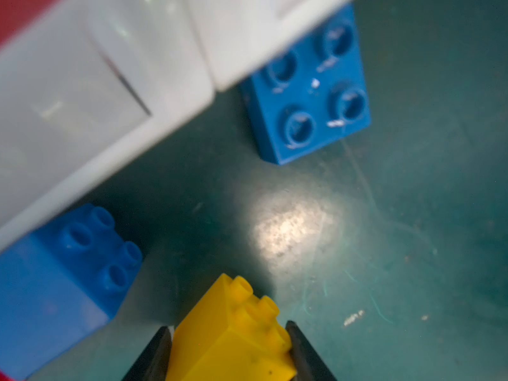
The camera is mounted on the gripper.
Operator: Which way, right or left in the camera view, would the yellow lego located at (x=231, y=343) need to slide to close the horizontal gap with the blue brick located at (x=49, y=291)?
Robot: left
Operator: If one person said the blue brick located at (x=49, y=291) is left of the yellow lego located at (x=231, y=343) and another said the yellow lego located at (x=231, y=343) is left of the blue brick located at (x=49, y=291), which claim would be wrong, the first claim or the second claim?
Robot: the second claim
